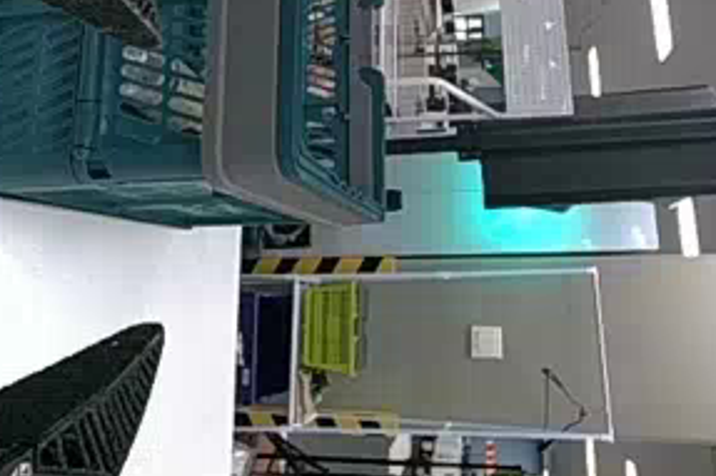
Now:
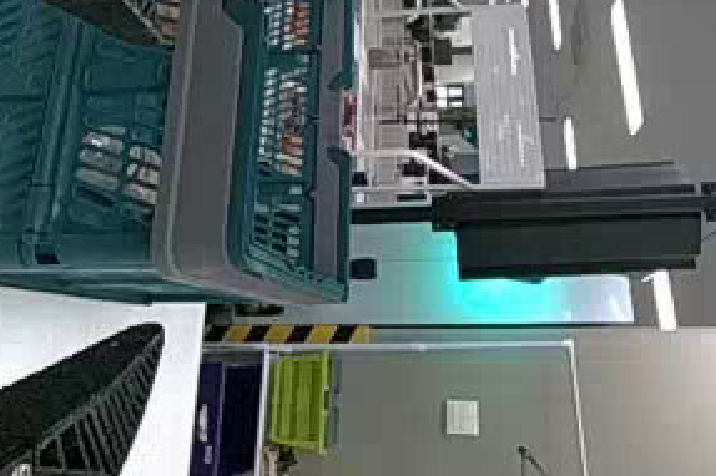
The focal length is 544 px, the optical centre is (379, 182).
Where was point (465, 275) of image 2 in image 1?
[490, 204]
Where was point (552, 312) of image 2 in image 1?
[572, 241]
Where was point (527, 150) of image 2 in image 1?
[554, 77]
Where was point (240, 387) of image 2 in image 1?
[273, 316]
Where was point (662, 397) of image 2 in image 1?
[685, 320]
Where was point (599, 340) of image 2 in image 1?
[621, 267]
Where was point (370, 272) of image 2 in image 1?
[396, 203]
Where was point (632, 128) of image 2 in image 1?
[661, 54]
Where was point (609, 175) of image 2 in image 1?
[639, 101]
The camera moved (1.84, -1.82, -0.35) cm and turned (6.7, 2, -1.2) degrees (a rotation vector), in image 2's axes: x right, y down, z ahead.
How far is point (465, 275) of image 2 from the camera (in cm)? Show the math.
In image 1: (490, 204)
Lens distortion: small
With the camera's turn undone = (490, 204) rotated by (-6.7, -2, 1.2) degrees = (470, 270)
Shift in x = 470 - 465 = 5 px, too small to triangulate
Depth ≈ 168.6 cm
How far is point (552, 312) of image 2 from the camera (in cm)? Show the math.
In image 1: (572, 241)
Lens distortion: small
With the camera's turn undone = (572, 241) rotated by (-6.7, -2, 1.2) degrees = (553, 309)
Shift in y = 309 - 312 = -3 px, too small to triangulate
Depth ≈ 222.6 cm
